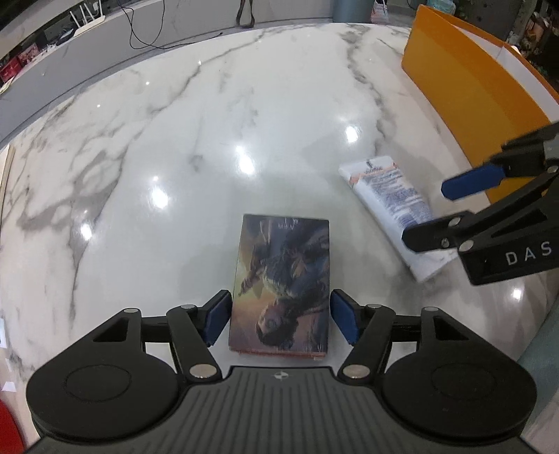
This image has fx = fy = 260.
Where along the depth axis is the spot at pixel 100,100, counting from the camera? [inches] 10.5 in.
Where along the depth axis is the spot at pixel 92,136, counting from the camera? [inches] 9.3 in.
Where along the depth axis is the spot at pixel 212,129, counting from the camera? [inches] 9.2 in.
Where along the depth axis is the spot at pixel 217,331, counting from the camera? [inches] 4.6 in.
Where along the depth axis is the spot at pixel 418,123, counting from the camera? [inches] 10.0 in.
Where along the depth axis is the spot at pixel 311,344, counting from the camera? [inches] 5.1 in.
